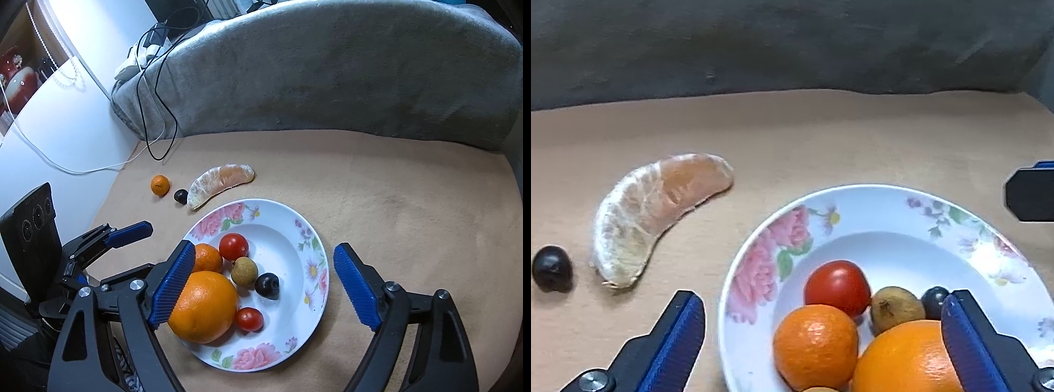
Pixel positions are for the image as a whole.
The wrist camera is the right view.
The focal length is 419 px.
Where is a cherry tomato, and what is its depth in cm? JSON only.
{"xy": [837, 287], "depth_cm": 19.4}
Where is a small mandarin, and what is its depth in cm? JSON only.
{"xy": [815, 348], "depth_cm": 15.8}
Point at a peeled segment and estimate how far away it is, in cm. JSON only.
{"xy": [649, 215], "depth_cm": 21.4}
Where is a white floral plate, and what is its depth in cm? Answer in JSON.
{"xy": [764, 273], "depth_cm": 19.7}
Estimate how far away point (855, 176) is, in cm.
29.5
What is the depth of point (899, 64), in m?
0.38
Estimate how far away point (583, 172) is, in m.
0.23
